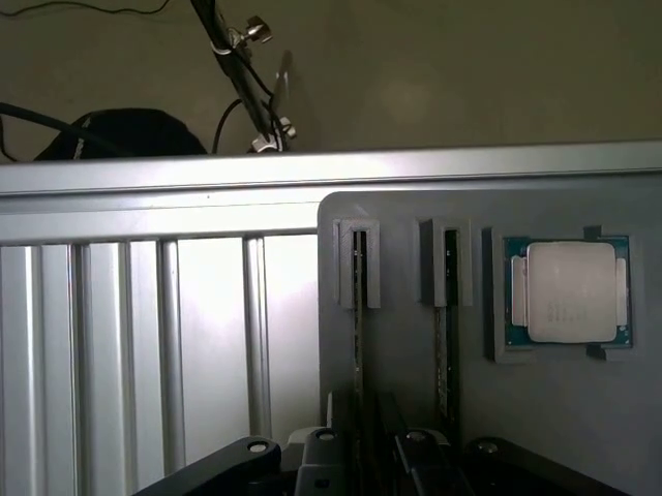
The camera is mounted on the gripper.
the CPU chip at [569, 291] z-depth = 0.17 m
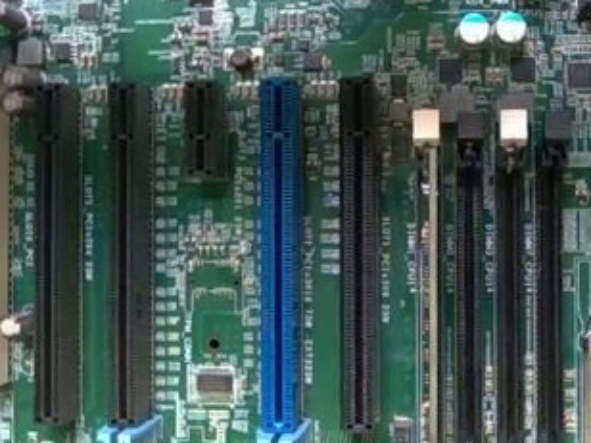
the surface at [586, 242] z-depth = 0.19 m
